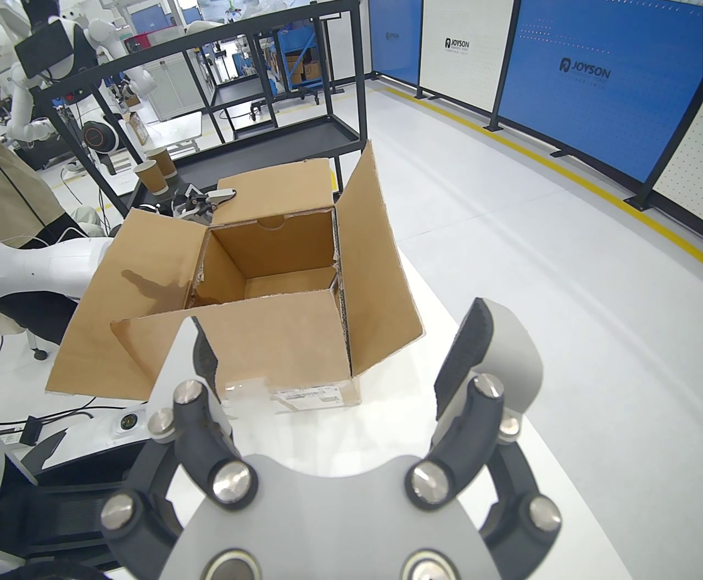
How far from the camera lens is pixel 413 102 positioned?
9.874ft

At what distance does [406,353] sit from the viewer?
46.6 centimetres

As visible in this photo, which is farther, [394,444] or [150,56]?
[150,56]

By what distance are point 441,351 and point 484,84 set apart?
283.8 cm

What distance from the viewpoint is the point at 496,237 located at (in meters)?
1.47

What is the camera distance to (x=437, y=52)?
2.54m

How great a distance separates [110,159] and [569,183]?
2.92 meters

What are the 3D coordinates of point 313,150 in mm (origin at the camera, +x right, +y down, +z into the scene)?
(-102, -474, 865)

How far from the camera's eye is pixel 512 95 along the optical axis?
6.510 feet

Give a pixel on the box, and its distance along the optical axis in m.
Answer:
(269, 286), 0.527 m

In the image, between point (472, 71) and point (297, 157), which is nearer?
point (297, 157)

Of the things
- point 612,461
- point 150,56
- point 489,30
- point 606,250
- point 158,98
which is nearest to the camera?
point 150,56

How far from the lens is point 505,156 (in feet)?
6.65

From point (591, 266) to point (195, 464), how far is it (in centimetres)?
178.4

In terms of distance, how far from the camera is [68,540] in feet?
1.78

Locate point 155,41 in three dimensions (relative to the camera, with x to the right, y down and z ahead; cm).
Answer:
(-45.9, -62.4, 58.4)

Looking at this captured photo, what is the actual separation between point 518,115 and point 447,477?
2.83 m

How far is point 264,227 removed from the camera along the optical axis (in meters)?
0.44
